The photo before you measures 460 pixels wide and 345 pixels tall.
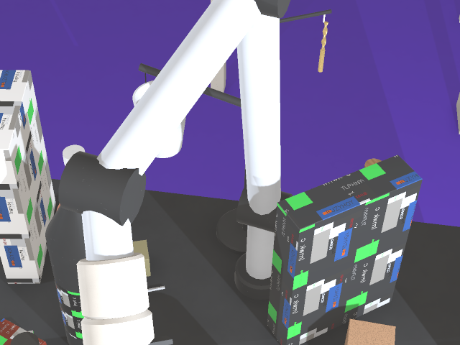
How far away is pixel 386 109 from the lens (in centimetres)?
307.1

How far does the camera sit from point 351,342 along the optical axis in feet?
3.76

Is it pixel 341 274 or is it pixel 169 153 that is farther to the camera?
pixel 169 153

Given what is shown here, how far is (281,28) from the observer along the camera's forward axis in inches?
135.67

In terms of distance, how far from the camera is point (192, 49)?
81.2cm

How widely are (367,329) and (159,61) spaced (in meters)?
2.26

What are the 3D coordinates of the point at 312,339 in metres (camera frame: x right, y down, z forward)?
(0.126, 0.256, 1.246)

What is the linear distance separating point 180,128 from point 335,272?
12.48 inches

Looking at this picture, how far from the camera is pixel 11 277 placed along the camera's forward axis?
1300 millimetres

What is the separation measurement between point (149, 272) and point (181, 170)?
150.2cm

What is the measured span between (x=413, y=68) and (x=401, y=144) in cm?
46.8

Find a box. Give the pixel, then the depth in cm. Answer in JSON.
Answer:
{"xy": [23, 181], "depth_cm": 119.3}

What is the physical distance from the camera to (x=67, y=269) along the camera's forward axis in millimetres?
1076

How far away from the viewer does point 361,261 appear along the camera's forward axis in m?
1.17

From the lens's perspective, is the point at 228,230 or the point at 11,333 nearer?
the point at 11,333

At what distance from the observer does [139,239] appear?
4.543ft

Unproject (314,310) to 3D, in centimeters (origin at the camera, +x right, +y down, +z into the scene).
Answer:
(12.4, 20.2, 119.2)

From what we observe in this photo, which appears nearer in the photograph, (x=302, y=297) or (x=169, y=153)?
(x=302, y=297)
